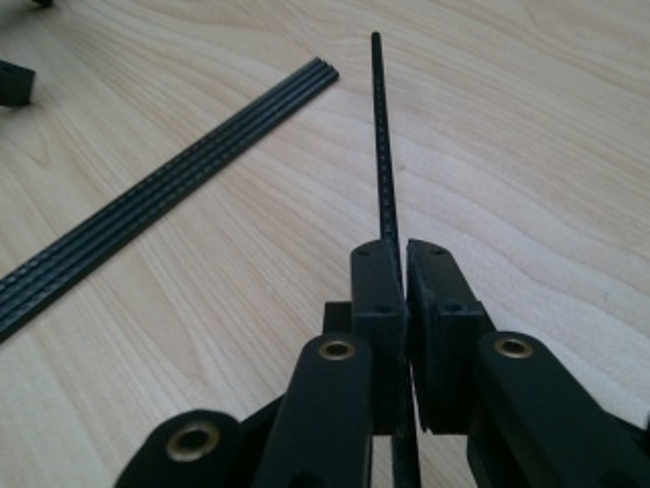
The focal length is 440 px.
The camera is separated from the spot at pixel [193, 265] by 18 cm.
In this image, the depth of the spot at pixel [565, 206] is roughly 16 cm.
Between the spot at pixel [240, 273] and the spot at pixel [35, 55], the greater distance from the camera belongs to the spot at pixel [35, 55].
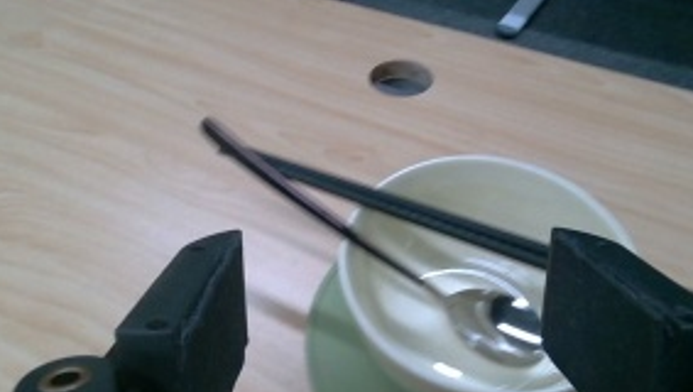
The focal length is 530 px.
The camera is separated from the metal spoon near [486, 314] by 25 cm.
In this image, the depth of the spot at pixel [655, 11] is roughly 172 cm.
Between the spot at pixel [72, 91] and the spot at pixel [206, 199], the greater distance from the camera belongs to the spot at pixel [72, 91].
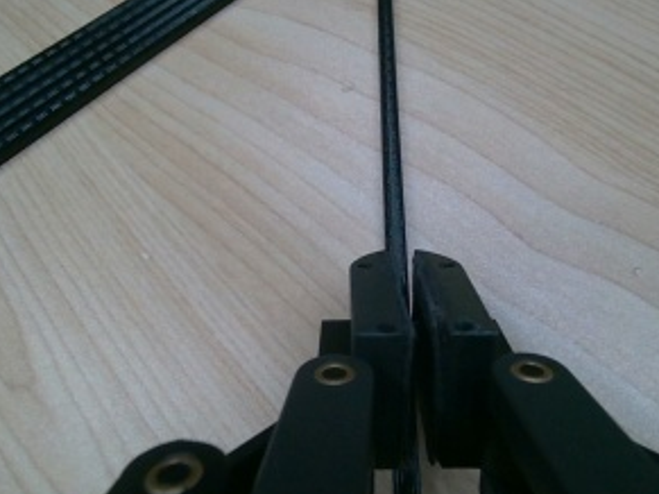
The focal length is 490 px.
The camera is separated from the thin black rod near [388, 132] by 14 cm.
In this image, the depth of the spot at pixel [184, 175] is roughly 14 cm.
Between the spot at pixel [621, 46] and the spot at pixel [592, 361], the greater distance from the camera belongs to the spot at pixel [621, 46].
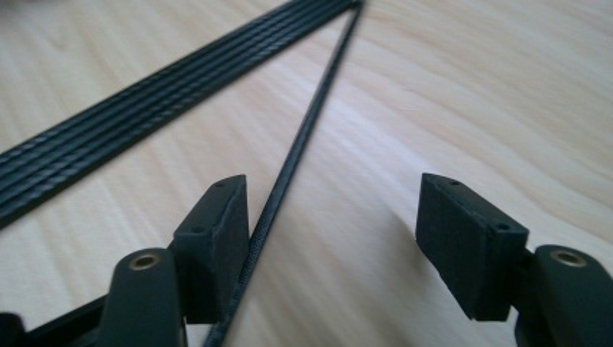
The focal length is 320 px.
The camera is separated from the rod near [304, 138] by 13 cm.
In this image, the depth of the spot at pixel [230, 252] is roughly 7 cm.
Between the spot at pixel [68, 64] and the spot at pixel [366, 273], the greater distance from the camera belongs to the spot at pixel [68, 64].
